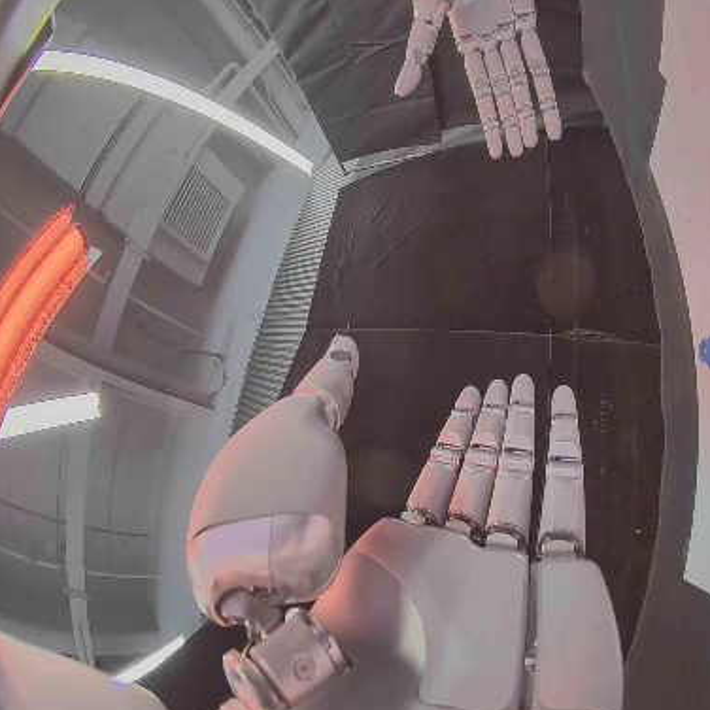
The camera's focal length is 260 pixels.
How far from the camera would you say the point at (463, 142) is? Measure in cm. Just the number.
103.6

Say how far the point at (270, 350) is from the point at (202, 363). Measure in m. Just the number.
0.776

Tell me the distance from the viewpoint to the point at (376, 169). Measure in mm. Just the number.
1356

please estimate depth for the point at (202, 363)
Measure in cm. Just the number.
177.6

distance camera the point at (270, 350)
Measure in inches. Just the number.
55.3

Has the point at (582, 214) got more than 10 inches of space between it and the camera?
yep

